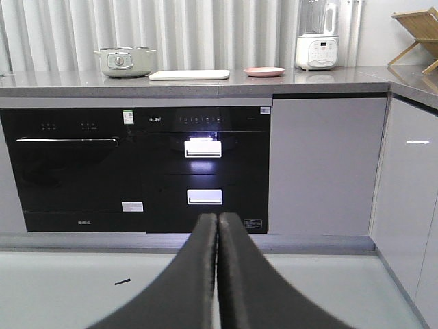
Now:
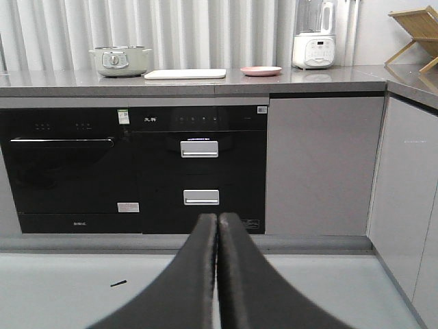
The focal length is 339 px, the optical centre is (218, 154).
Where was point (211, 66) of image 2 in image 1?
[214, 67]
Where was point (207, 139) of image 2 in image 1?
[211, 139]
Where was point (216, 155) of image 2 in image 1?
[220, 155]
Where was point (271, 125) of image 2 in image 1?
[274, 126]
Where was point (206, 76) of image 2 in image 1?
[210, 77]
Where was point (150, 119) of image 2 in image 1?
[154, 119]
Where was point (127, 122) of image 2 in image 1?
[132, 122]
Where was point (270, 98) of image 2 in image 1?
[273, 98]
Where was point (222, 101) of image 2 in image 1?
[226, 101]
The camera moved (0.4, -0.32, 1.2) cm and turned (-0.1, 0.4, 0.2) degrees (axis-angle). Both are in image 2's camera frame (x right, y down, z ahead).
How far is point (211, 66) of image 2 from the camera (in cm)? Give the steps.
Same point in image 1: (214, 67)
Lens distortion: small
Without the rotation = (214, 67) rotated by (0.1, -0.4, -0.2) degrees = (211, 66)
Disparity in x = 211 - 211 = 0 px, too small to triangulate
Depth ~ 198.1 cm
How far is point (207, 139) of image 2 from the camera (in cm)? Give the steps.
Same point in image 1: (211, 139)
Lens distortion: small
Without the rotation = (211, 139) rotated by (0.1, -0.4, -0.2) degrees = (209, 138)
Disparity in x = 209 - 207 = 2 px, too small to triangulate
Depth ~ 147.0 cm
